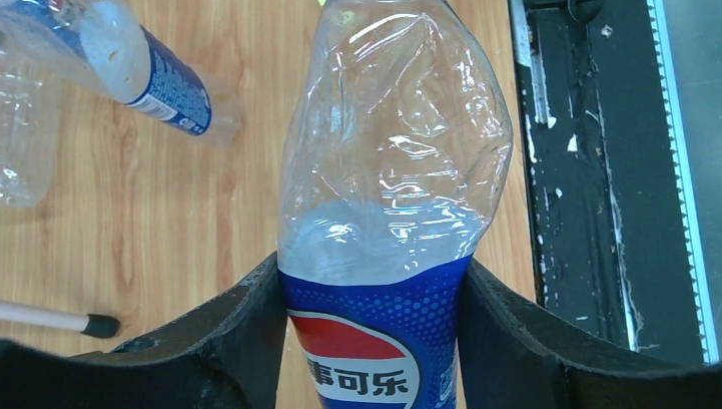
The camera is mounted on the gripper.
What distance is the point at (617, 269) from the camera at? Answer: 34.4 cm
Checking: how far is the point at (636, 25) from my camera right now? Answer: 37.0 cm
Need the closer of the point at (300, 246) and the point at (138, 29) to the camera. Answer: the point at (300, 246)
